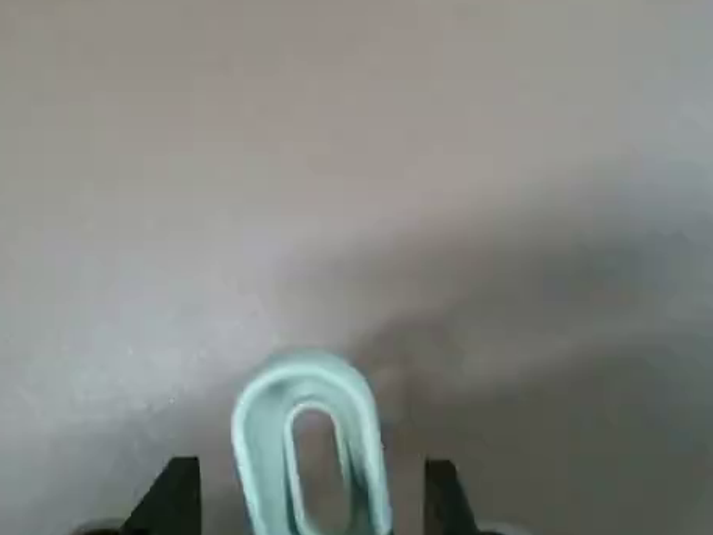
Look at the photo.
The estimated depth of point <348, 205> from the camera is 22.3 cm.
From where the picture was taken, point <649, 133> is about 22.1 cm away.
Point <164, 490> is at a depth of 12.7 cm.
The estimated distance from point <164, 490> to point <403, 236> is 12.5 cm.
